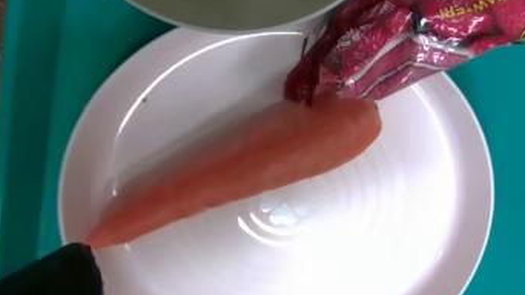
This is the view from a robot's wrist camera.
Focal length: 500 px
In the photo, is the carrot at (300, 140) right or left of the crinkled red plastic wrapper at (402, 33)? Left.
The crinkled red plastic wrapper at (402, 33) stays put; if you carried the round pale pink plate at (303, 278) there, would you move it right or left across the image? Right.
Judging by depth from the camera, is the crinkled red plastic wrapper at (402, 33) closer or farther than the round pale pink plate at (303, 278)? Closer.
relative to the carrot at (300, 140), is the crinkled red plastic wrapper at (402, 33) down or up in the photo Up.
